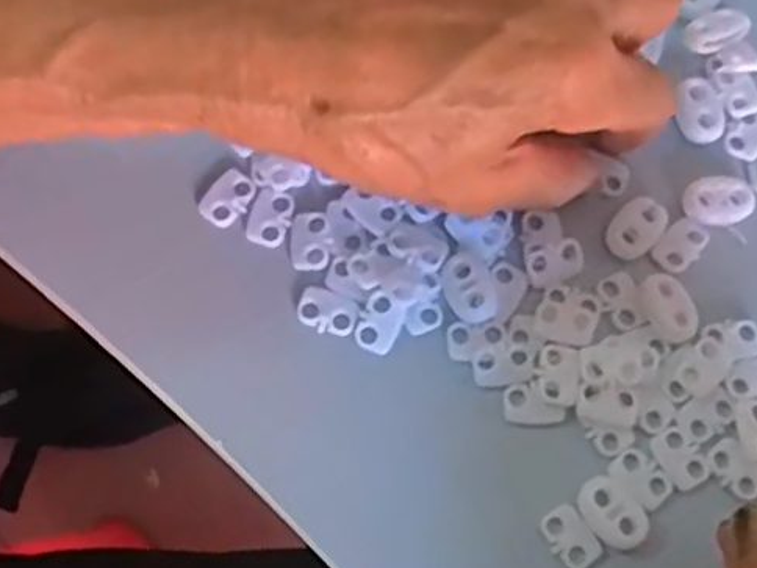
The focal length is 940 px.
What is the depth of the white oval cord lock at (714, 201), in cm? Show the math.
Opposite edges: (681, 201), (756, 201)
Physical size ≈ 2.4 cm
Size in pixels = 756 - 681 = 75 px
Depth = focal length × physical size / size in pixels = 940 × 2.4 / 75 = 30.1 cm
